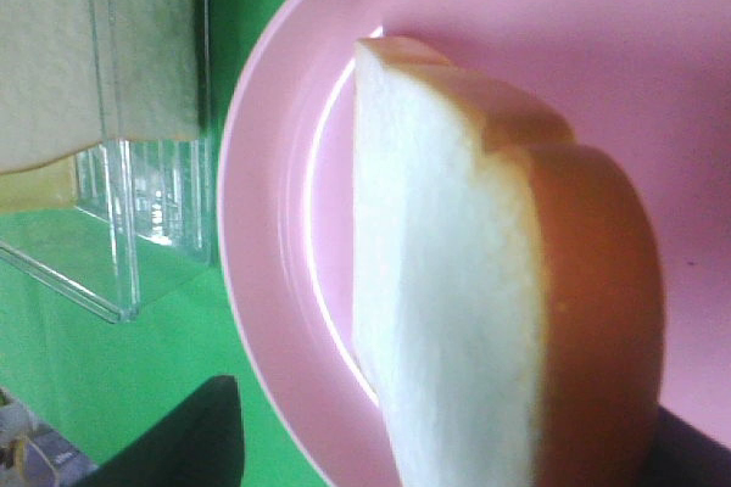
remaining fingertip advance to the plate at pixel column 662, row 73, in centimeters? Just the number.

5.0

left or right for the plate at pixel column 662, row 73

right

